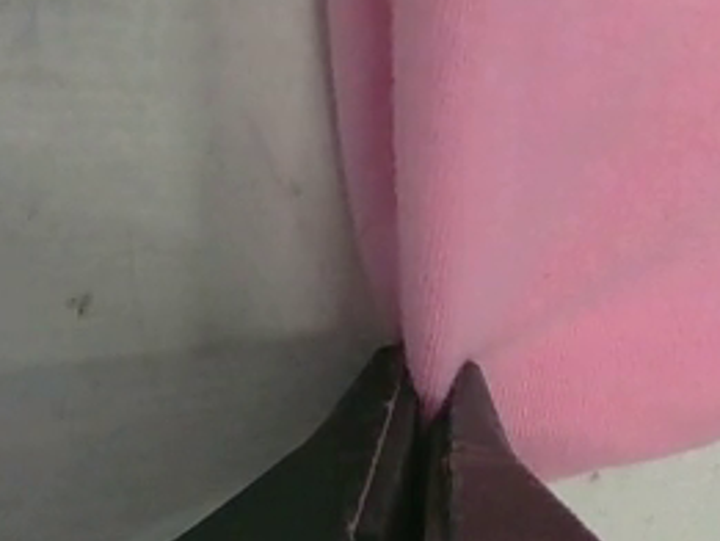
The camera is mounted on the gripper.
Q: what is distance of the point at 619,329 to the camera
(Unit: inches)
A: 6.5 inches.
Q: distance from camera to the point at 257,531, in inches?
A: 3.4 inches.
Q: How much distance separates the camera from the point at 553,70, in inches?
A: 5.6 inches.
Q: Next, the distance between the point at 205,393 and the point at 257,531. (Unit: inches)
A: 2.0 inches.
